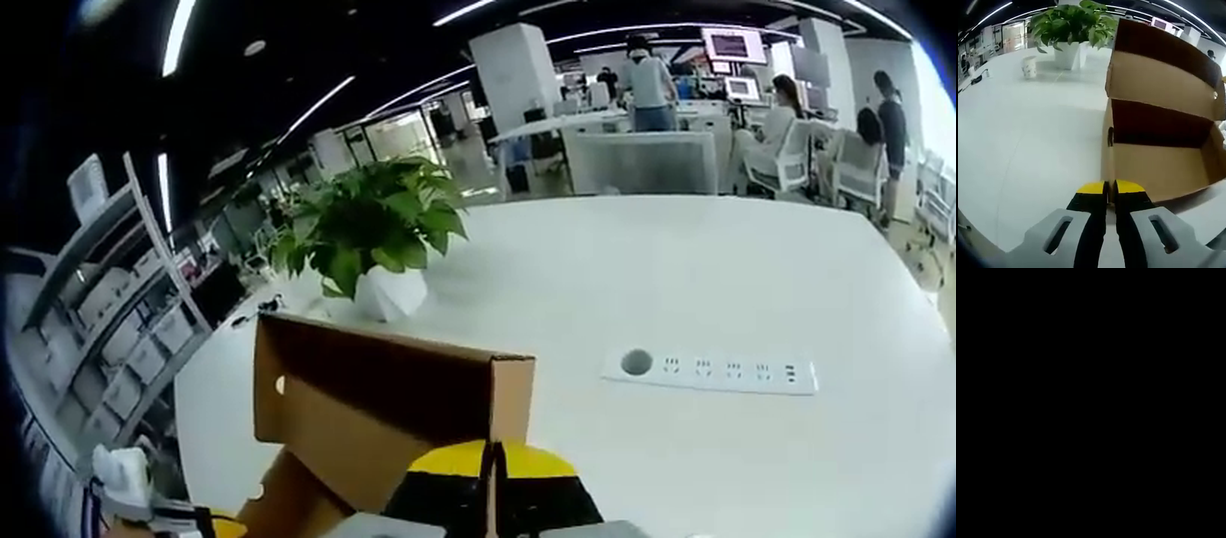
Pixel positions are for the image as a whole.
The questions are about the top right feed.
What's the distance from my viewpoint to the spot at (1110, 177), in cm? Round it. About 11 centimeters.
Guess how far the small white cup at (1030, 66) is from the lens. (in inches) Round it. It's about 14 inches away.
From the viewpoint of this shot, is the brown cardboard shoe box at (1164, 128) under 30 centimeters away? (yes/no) yes
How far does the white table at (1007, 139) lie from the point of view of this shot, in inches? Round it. Around 9 inches.
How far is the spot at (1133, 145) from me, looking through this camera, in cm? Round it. Close to 23 centimeters.
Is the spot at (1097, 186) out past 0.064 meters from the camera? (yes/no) yes
